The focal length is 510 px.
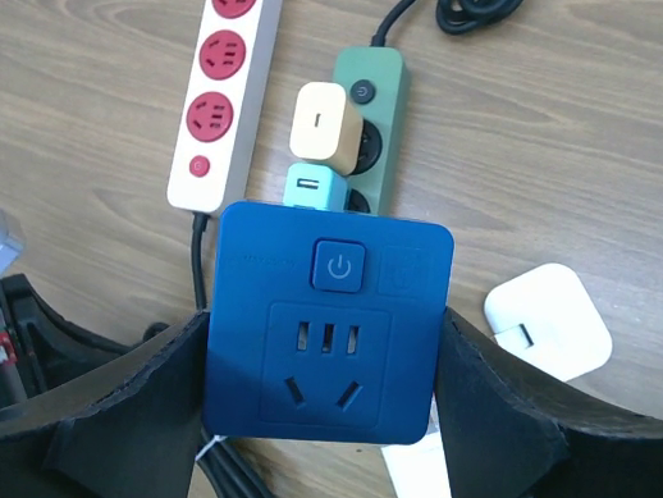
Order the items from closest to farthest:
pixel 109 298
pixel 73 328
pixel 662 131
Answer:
1. pixel 662 131
2. pixel 73 328
3. pixel 109 298

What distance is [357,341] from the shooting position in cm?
12.8

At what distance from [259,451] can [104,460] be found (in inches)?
11.53

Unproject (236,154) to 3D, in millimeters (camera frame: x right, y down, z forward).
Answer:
(-66, -65, 351)

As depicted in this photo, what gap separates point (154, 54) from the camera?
1.338ft

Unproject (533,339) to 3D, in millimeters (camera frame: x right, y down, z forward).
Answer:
(117, 52, 289)

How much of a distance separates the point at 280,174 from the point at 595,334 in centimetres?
22.7

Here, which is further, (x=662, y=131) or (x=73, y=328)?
(x=73, y=328)

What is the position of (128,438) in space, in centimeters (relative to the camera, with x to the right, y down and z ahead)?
(-3.5, 3.2, 8.6)

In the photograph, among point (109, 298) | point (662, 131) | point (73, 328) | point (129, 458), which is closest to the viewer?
point (129, 458)

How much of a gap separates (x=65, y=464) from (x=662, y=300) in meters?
0.314

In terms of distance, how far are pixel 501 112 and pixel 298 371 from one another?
0.257 m

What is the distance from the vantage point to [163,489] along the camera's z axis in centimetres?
10.2

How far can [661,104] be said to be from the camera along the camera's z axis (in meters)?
0.295

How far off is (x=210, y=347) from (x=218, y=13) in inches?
11.94

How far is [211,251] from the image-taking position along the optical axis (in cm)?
37.5

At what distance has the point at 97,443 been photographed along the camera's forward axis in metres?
0.076

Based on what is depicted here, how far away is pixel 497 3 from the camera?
12.00 inches

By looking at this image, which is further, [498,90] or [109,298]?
[109,298]

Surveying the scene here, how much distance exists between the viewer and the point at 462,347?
0.362 feet

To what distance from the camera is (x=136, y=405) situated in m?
0.089

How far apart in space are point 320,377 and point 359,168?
0.205 m

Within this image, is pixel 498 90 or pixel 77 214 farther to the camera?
pixel 77 214
